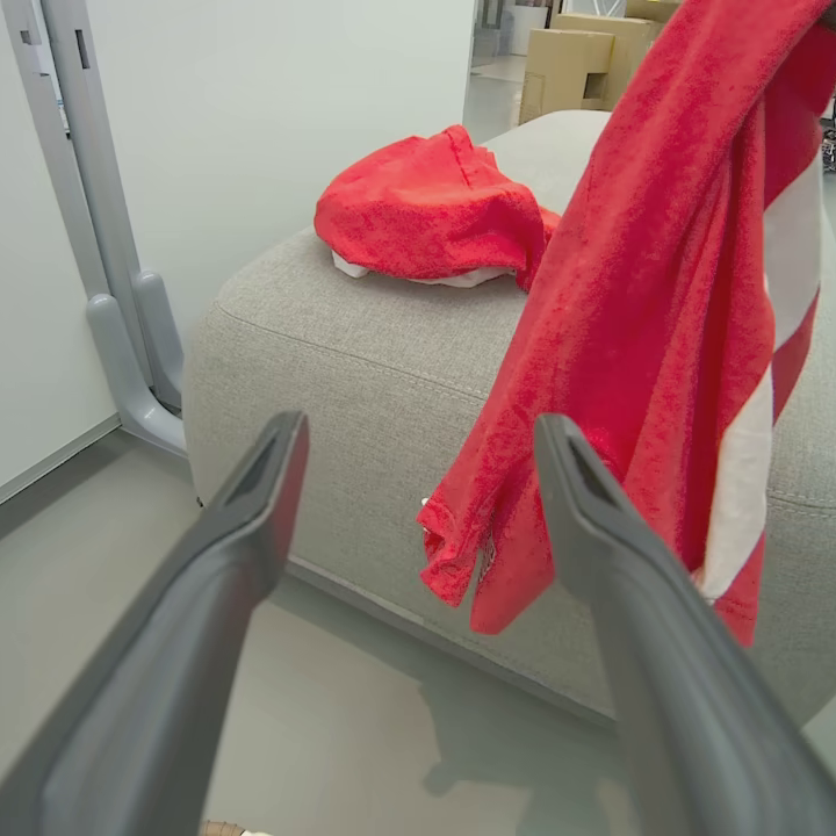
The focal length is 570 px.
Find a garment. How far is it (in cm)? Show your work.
Pixel: (660, 346)
Edges: (531, 292), (807, 345)
Size in pixels = sqrt((807 - 531)**2 + (345 - 292)**2) = 281 px
Real size ~ 10.0 cm
Distance = focal length * real size / size in pixels = 570 * 10.0 / 281 = 20.3 cm
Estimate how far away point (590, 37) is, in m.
2.356
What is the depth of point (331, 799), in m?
0.461
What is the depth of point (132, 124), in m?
0.624
